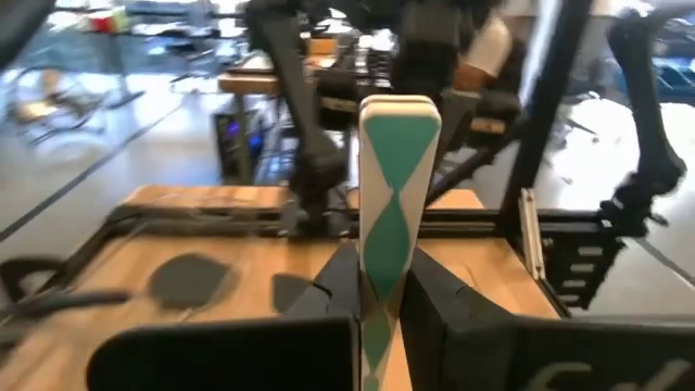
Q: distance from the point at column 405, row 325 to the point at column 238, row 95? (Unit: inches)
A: About 71.2 in
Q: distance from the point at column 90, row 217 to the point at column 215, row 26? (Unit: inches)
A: About 99.1 in
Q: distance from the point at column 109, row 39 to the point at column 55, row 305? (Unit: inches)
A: About 175.9 in
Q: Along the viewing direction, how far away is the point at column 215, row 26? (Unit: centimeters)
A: About 369.5 cm
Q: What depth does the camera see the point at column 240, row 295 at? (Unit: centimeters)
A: About 51.4 cm
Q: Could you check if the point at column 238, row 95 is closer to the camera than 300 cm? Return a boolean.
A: True
